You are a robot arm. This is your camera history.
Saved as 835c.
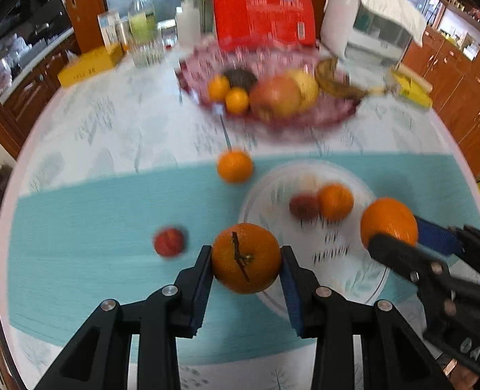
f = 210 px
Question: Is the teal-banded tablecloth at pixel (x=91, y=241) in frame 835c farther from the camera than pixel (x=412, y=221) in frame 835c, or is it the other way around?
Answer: The teal-banded tablecloth at pixel (x=91, y=241) in frame 835c.

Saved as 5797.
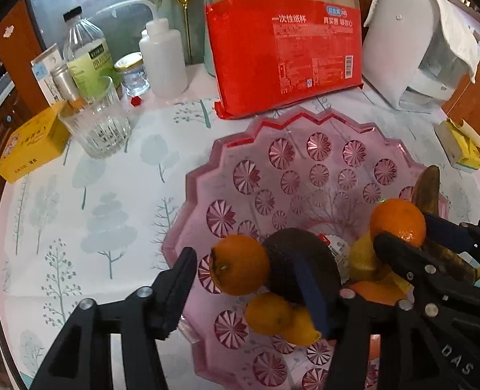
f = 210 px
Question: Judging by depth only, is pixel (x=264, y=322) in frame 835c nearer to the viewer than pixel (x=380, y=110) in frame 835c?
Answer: Yep.

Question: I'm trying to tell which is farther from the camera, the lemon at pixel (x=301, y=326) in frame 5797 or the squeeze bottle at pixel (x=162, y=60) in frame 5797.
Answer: The squeeze bottle.

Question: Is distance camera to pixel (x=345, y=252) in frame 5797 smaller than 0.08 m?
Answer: Nope.

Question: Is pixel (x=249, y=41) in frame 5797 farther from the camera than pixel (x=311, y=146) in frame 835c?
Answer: Nope.

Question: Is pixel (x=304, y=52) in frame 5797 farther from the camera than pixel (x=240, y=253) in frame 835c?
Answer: Yep.

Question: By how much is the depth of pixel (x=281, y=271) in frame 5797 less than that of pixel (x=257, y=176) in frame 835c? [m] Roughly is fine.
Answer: 0.12 m.

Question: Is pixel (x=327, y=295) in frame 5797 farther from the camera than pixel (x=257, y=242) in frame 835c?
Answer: Nope.

